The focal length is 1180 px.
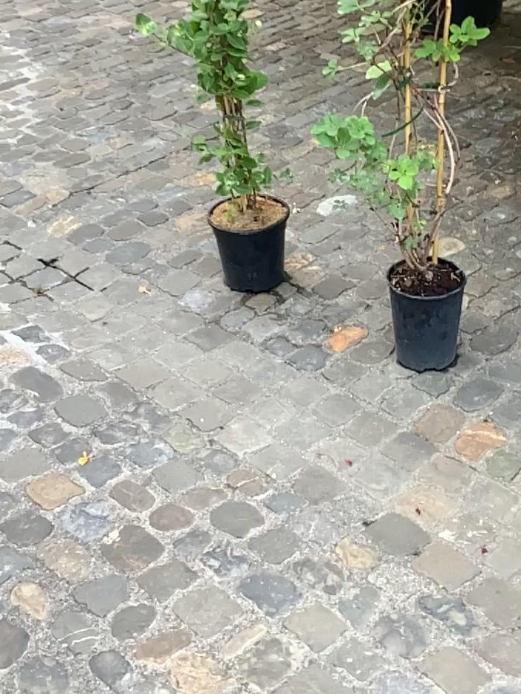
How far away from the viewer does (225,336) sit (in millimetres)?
2899

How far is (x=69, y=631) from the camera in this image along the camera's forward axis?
208 cm

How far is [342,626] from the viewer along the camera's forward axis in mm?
2058

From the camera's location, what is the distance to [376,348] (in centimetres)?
282

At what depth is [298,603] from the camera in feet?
6.93

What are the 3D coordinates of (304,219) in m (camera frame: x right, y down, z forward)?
(0.12, -0.37, 3.40)

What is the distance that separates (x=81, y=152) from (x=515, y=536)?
218 cm

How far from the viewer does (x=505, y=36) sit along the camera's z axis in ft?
15.1

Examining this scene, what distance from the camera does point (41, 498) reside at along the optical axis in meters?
2.39

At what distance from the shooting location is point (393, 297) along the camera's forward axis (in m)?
2.66

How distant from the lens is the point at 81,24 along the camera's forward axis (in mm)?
4906

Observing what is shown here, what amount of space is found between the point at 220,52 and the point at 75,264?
0.78 meters

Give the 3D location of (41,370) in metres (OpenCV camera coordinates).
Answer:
(-0.50, 0.05, 2.79)

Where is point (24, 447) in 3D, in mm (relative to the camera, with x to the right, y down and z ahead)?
(-484, 206, 2536)
